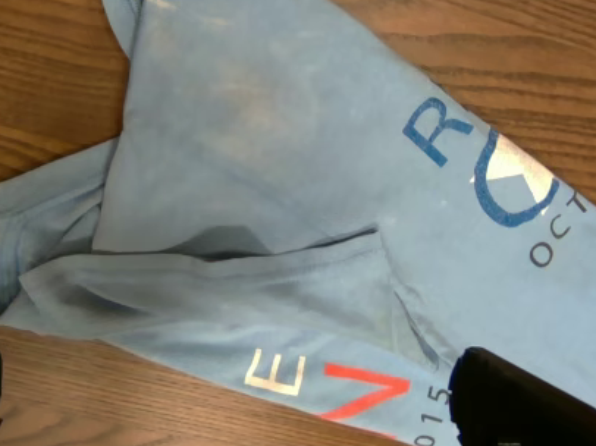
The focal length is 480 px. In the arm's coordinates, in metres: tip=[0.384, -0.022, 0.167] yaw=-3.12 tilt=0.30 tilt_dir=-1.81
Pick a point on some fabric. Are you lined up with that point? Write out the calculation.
Fabric: at (304, 170)
Spot straight below the gripper: (203, 205)
Gap right in the picture ≈ 0.055 m
Gap up in the picture ≈ 0.020 m
Picture right, in the arm's axes = (cos(yaw), sin(yaw)) = (cos(-3.12), sin(-3.12)) = (-1.000, -0.022)
Picture up, in the arm's axes = (-sin(yaw), cos(yaw)) = (0.022, -1.000)
Move = gap right * picture right + gap up * picture up = 0.055 * (-1.000, -0.022) + 0.020 * (0.022, -1.000) = (-0.055, -0.021) m
Target = tip + move = (0.384, -0.022) + (-0.055, -0.021) = (0.329, -0.043) m
Length of the move = sqrt((-0.055)^2 + (-0.021)^2) = 0.059 m
Lined up (within 0.02 m)? 0.059 >= 0.02, so no
